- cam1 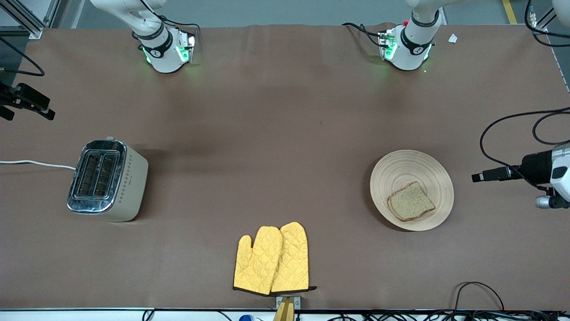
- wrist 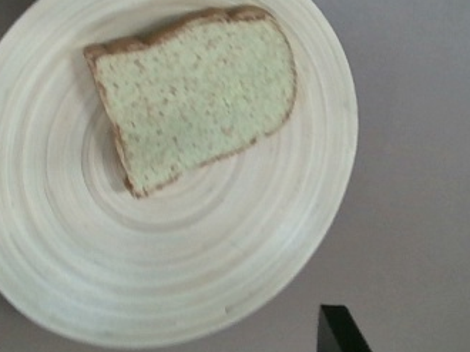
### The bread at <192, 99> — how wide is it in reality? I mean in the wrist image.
roughly 139 mm

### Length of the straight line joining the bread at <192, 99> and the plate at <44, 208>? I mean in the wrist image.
roughly 130 mm

